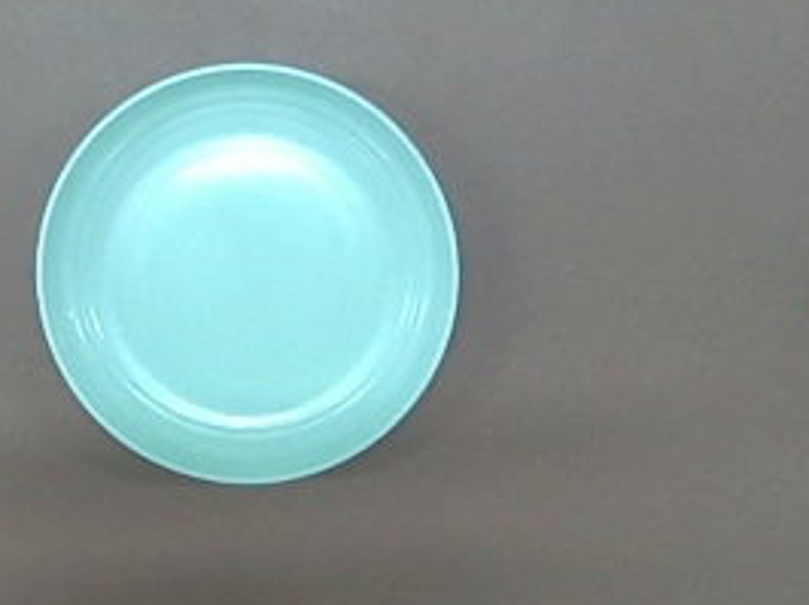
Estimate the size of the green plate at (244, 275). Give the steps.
Actual size ≈ 19.6 cm
Edges: (38, 273), (457, 273)
Apparent size = 457 - 38 = 419 px
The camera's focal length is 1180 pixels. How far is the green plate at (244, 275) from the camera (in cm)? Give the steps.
Distance = focal length · actual size / apparent size = 1180 · 19.6 / 419 = 55.2 cm
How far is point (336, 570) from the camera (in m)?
0.60
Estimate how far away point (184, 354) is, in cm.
57.5
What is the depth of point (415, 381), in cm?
55.9
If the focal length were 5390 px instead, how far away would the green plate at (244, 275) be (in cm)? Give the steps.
Distance = focal length · actual size / apparent size = 5390 · 19.6 / 419 = 252.1 cm
